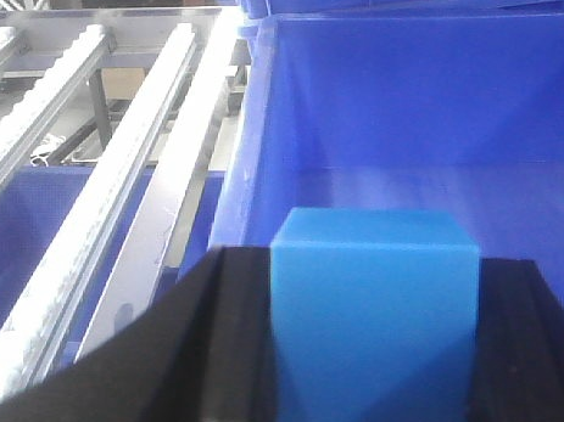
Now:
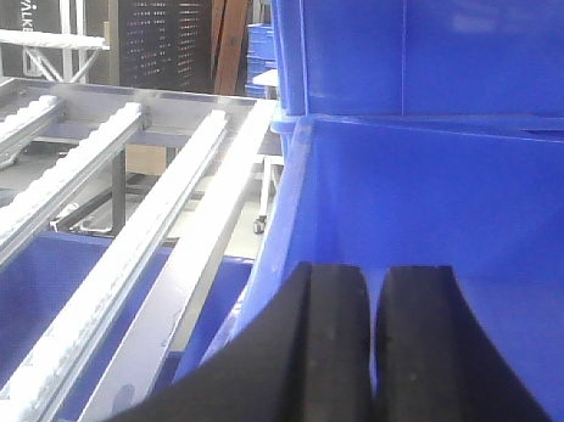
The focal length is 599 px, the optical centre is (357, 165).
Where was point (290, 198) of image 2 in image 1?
[258, 104]
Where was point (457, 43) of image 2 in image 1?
out of view
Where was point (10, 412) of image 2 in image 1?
[17, 343]
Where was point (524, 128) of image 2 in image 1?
[498, 5]
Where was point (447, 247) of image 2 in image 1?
[430, 137]
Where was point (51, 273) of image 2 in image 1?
[44, 207]
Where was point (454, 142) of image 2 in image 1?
[427, 29]
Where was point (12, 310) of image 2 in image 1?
[13, 247]
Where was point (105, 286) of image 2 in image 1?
[92, 213]
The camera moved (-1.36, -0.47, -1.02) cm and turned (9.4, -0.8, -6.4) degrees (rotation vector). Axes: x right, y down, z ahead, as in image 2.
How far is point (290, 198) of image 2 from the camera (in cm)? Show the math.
Same point in image 1: (258, 104)
Lens distortion: small
Without the rotation = (258, 104) rotated by (-9.4, 0.8, 6.4) degrees = (269, 192)
Shift in x = 269 - 290 = -21 px
Pixels from centre = 269 - 357 = -88 px
Depth = (focal length * move right - pixels from centre * move ahead) / shift = (599 * (-1.36) - (-88) * (-1.02)) / (-21) = (-814.64 - 89.76) / (-21) = -904.4 / (-21) = 43.1 cm
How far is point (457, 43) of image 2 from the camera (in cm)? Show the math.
Same point in image 1: out of view, so can't triangulate
Depth ≈ 59.9 cm
